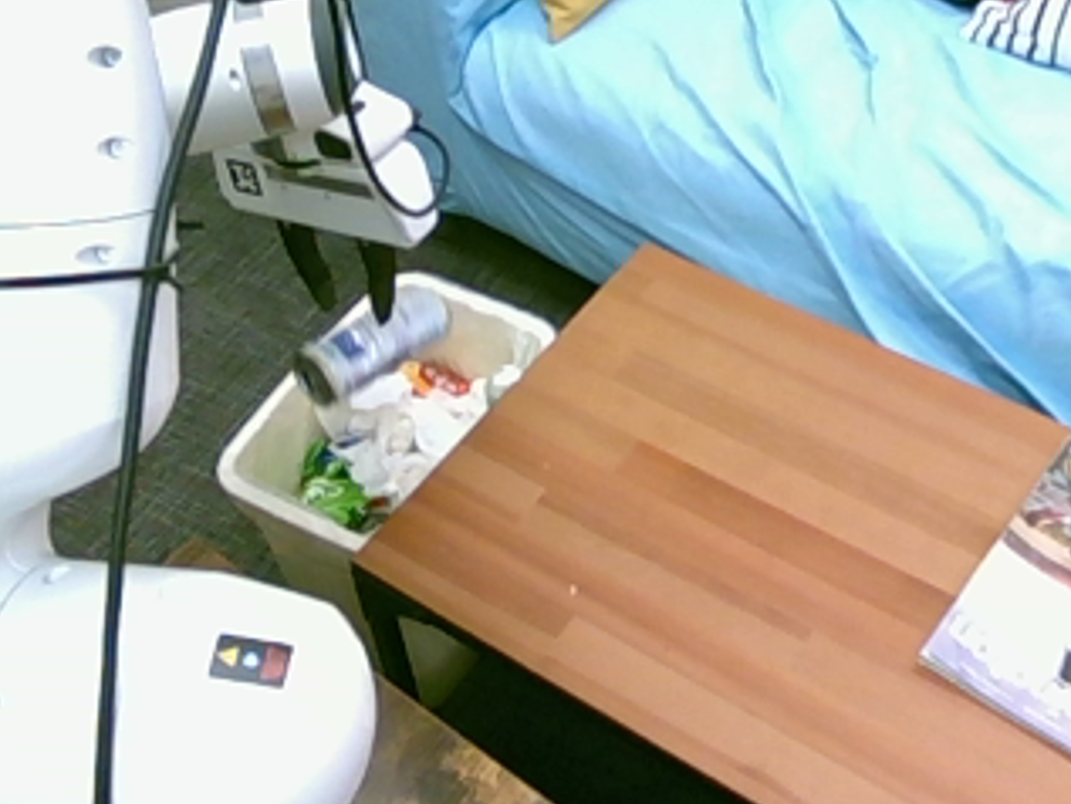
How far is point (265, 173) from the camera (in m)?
1.081
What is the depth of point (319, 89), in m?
0.890
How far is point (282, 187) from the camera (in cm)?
107.6
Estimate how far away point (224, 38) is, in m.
0.875
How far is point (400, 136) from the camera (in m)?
1.015
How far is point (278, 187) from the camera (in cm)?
107.8
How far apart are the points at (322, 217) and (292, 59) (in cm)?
21.4
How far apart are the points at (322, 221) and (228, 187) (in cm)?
9.8
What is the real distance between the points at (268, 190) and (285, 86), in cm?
21.9
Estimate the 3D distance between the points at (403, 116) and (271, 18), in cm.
15.7
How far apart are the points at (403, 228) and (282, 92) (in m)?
0.173
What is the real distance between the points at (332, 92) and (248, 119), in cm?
5.8
